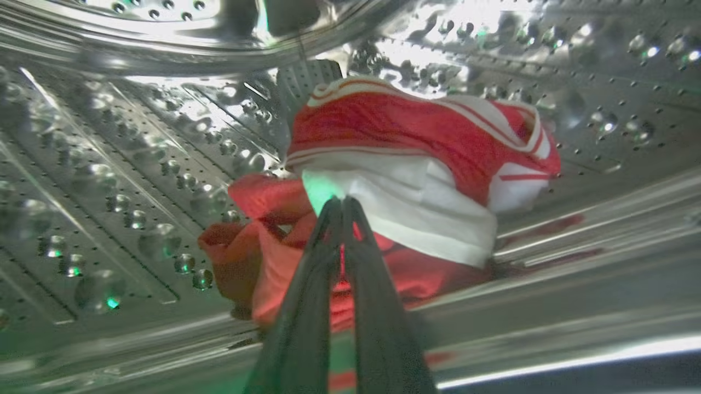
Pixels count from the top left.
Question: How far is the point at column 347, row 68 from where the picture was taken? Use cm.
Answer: Approx. 29.8 cm.

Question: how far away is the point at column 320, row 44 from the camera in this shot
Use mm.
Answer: Approx. 302 mm.

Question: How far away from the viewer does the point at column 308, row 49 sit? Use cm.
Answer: Approx. 30.1 cm.

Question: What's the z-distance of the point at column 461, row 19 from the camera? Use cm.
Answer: Approx. 26.4 cm.

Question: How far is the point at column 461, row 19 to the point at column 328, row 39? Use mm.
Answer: Approx. 139 mm.

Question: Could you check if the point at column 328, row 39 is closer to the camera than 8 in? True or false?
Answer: False.

